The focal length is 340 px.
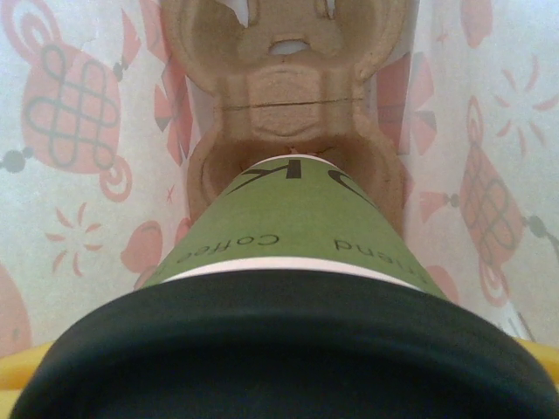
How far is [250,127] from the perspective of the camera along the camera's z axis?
150mm

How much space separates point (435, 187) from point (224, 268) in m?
0.126

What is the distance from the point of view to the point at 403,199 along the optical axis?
16.2 centimetres

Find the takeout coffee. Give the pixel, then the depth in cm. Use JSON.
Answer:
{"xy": [288, 219], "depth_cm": 7.9}

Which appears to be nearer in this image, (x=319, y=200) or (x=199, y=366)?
(x=199, y=366)

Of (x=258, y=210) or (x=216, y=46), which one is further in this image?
(x=216, y=46)

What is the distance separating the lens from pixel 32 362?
0.068 metres

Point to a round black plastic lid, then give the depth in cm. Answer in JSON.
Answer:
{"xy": [279, 350], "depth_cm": 5.1}

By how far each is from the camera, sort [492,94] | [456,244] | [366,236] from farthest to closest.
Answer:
1. [456,244]
2. [492,94]
3. [366,236]

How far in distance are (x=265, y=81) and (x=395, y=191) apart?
76mm

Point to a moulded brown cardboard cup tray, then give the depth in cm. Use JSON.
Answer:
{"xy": [288, 87], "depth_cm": 14.3}

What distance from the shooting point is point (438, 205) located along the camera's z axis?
0.512ft

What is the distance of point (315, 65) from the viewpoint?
140 mm

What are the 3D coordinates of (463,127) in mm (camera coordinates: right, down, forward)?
(77, -34, 139)

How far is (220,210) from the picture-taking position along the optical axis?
95mm

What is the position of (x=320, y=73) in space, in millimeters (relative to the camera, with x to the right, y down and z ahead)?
(18, -56, 140)

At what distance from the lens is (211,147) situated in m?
0.156

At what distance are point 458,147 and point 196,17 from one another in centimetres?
12.1

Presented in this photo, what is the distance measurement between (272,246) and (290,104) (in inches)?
3.73

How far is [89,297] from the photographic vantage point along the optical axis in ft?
0.375
